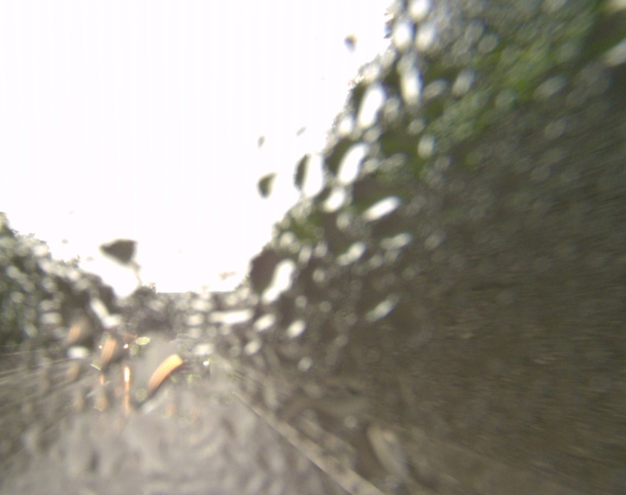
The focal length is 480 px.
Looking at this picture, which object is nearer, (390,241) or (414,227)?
(414,227)

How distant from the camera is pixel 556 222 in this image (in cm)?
599

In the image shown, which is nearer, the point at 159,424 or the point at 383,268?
the point at 159,424

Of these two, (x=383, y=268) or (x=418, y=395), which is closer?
(x=418, y=395)

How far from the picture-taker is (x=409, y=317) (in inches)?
323

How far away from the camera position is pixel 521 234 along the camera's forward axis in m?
6.35

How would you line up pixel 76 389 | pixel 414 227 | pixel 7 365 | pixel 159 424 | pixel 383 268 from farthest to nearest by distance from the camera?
pixel 7 365
pixel 76 389
pixel 383 268
pixel 414 227
pixel 159 424

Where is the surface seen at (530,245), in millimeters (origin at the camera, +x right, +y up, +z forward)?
(2196, -62, 6222)

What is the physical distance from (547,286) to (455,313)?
4.86 ft

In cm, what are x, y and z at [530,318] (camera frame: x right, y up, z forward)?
(208, -78, 569)

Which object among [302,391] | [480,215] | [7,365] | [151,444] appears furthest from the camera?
[7,365]

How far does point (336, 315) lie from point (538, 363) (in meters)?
6.52

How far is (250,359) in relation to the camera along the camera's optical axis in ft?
66.3

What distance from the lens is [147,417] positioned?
8.76m

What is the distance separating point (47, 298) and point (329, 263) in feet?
220

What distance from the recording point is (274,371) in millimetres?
15279

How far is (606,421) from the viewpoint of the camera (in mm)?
4372

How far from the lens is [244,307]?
28074 millimetres

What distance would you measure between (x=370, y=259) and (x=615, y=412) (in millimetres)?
6505

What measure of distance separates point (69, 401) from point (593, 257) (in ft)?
35.3

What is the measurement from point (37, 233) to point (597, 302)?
68.4 m

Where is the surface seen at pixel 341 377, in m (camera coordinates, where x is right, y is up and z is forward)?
(0.51, -2.59, 9.88)

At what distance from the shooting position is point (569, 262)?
18.1ft
